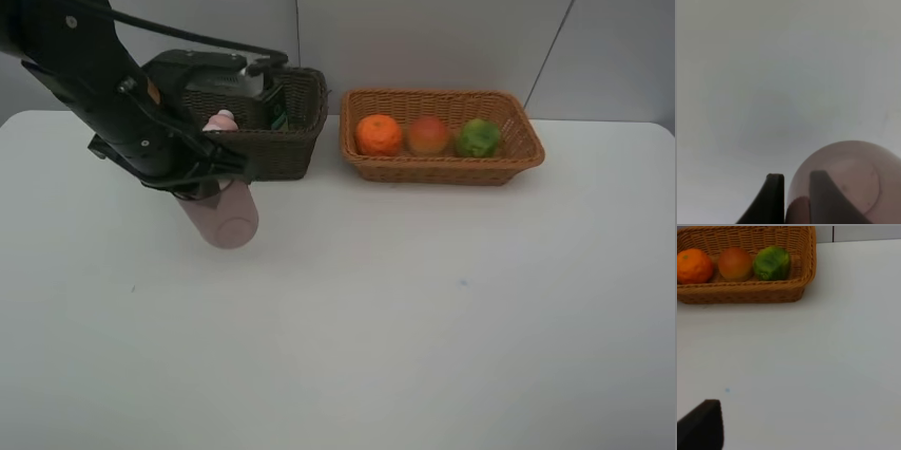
gripper to the tan basket at (740, 293): go left or go right?
Answer: Left
Determine the axial distance between the fingertips and the tan basket at (740, 293). Don't use digits.
Answer: Fifteen inches
